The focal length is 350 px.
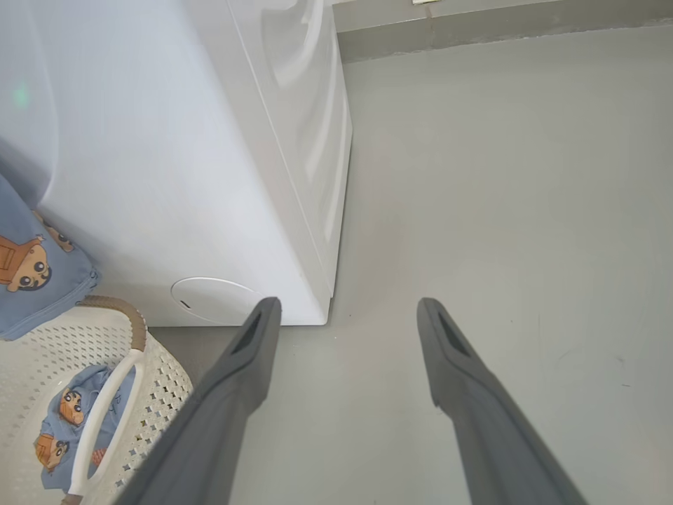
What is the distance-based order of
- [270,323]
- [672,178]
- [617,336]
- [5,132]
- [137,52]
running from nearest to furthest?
[270,323] < [137,52] < [5,132] < [617,336] < [672,178]

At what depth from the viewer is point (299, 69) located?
316 millimetres

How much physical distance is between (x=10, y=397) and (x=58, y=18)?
45.8 centimetres

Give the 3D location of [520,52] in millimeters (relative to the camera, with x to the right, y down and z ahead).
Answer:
(378, -411, 697)

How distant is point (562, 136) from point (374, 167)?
294mm

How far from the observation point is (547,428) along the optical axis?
30.4cm

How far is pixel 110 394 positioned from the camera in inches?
9.84

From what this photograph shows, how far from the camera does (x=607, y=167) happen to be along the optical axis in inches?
18.63

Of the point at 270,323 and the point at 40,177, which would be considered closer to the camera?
the point at 270,323

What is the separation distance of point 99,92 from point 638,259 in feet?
1.703

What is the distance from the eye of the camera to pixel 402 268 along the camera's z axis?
1.447 feet

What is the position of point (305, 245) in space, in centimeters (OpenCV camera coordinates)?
(-2.9, -0.7, 31.9)

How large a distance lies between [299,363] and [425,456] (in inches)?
6.19

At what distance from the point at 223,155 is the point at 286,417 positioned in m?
0.274

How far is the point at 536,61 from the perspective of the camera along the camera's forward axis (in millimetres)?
667

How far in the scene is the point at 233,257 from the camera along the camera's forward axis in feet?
0.982

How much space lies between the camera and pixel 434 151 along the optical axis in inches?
22.26

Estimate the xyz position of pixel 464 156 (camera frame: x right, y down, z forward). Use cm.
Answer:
(20.2, -15.1, 54.5)

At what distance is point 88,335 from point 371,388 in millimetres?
326

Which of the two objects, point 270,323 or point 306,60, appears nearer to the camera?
point 270,323

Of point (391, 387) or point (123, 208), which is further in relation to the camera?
point (391, 387)

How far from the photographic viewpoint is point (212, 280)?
1.092 feet

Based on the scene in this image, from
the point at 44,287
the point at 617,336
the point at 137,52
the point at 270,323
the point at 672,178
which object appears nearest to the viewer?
the point at 270,323
